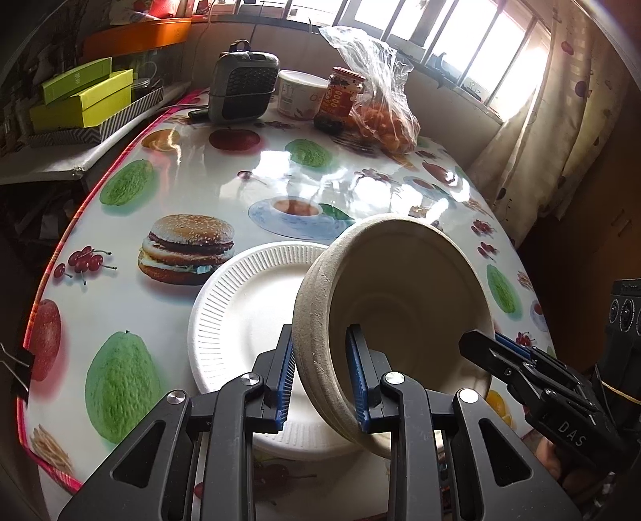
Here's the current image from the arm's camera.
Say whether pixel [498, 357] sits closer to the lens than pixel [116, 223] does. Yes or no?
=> Yes
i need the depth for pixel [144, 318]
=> About 15.8 cm from the camera.
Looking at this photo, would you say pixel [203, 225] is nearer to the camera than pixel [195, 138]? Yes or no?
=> Yes
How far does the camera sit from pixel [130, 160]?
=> Depth: 24.4 cm.
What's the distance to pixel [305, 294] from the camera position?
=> The camera is 9.7 cm from pixel [305, 294].
